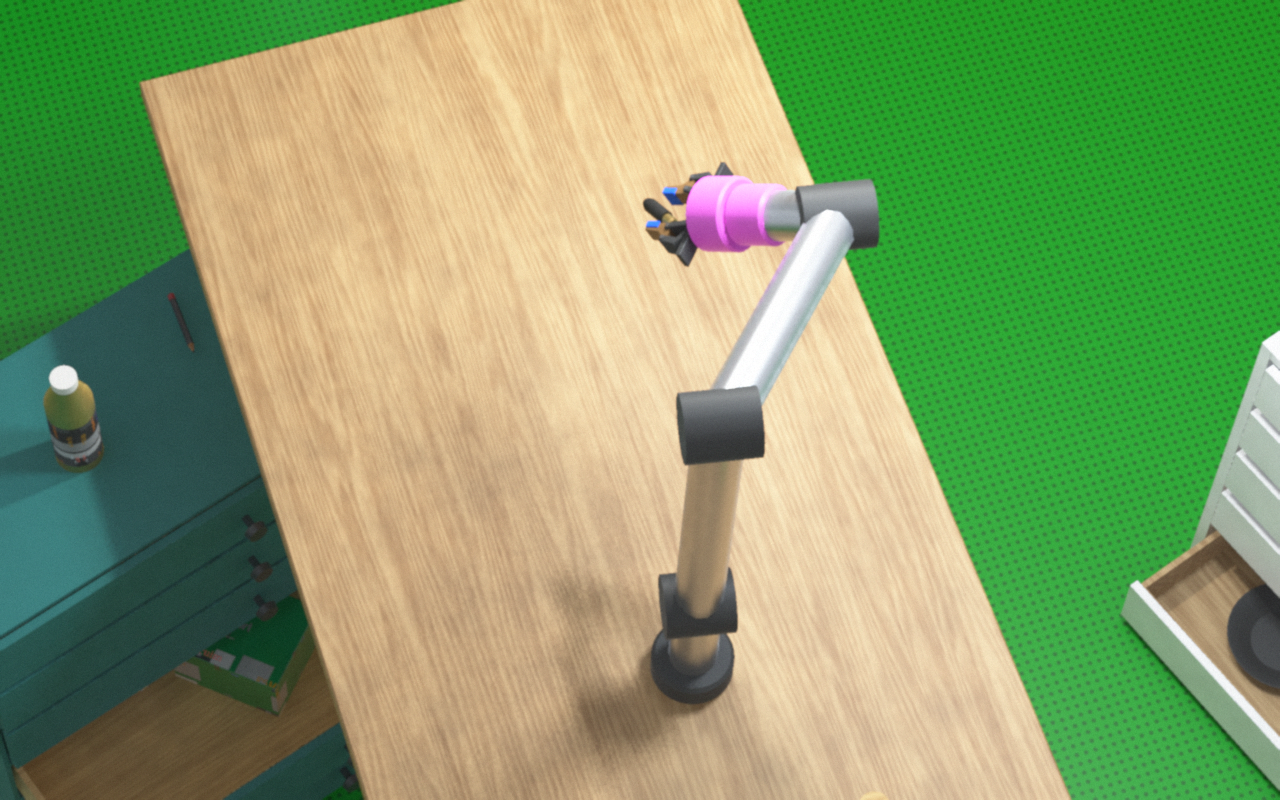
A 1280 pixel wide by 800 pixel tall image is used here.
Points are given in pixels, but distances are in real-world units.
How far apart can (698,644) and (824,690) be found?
175 millimetres

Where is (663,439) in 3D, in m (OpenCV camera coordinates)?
(0.025, 0.043, 3.946)

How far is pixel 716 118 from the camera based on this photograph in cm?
415.3

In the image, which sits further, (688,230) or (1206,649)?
(1206,649)

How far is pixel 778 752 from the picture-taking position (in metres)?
3.769

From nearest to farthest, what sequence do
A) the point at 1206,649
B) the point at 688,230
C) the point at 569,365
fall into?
the point at 688,230 < the point at 569,365 < the point at 1206,649

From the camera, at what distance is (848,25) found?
5.137m

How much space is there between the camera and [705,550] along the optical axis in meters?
3.500

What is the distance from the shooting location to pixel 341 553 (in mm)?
3868

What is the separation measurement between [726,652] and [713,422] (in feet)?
1.843

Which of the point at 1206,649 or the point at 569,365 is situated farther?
the point at 1206,649

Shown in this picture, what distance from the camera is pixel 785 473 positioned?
393.0 centimetres

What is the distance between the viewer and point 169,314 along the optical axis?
426.5cm

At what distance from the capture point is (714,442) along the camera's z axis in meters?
3.282

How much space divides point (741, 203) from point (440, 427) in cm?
53.9

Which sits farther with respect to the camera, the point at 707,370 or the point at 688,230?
the point at 707,370

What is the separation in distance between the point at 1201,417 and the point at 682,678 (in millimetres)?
1309

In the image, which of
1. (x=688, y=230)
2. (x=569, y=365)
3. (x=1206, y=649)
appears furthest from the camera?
(x=1206, y=649)

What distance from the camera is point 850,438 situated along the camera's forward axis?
3954 mm

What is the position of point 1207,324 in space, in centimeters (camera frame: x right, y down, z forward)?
(76.5, -10.2, 491.3)

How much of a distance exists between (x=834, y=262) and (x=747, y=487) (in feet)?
1.671

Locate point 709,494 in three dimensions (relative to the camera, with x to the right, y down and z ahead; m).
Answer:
(0.065, 0.088, 3.387)

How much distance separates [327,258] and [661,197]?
381 mm
